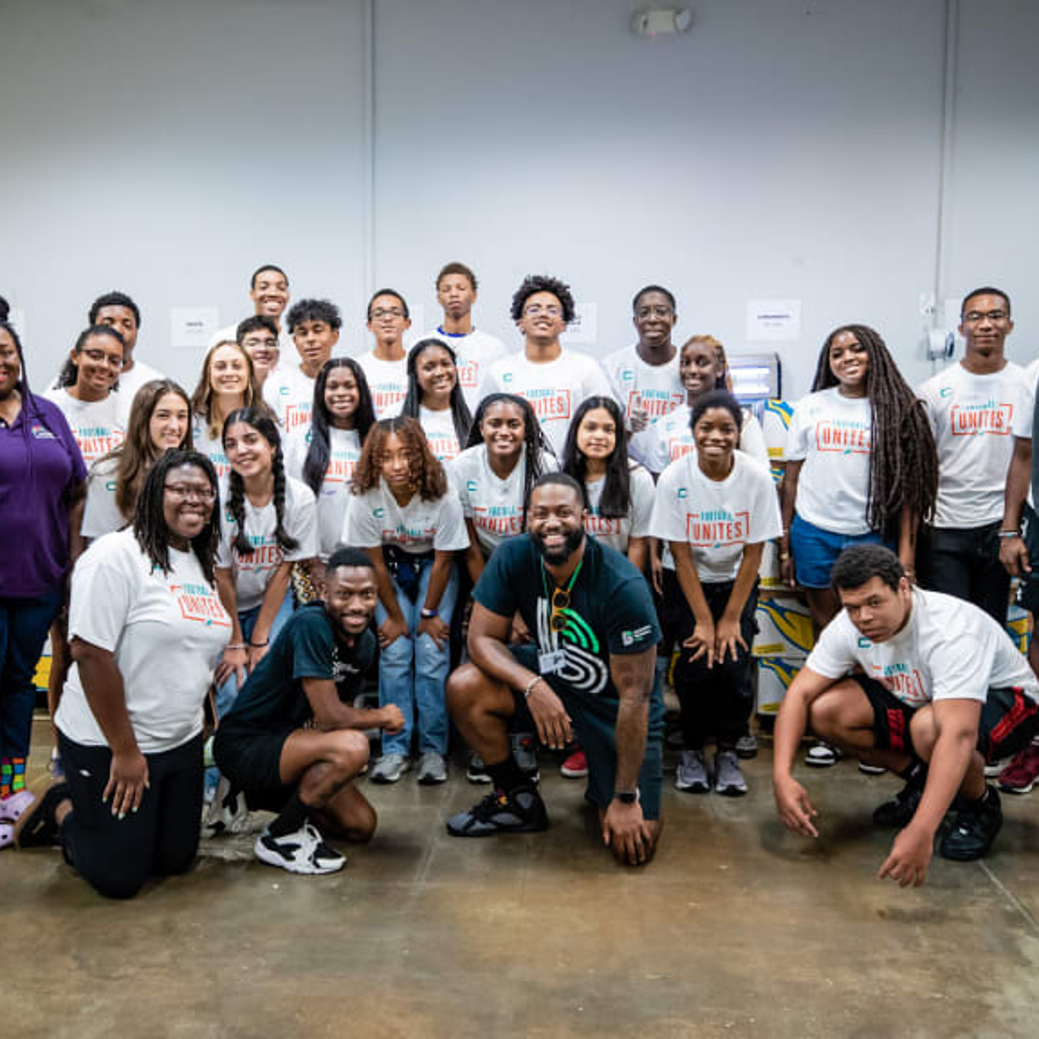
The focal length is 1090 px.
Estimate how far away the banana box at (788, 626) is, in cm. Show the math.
Endpoints: (755, 635), (817, 635)
Physical size: about 24.8 cm
Size in the image = 817 - 755 = 62 px
Depth = focal length * physical size / size in the image = 1090 * 24.8 / 62 = 436.0 cm
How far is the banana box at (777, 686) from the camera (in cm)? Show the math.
Endpoints: (775, 656), (775, 716)
Physical size: about 24.0 cm
Size in the image = 716 - 656 = 60 px
Depth = focal length * physical size / size in the image = 1090 * 24.0 / 60 = 436.0 cm
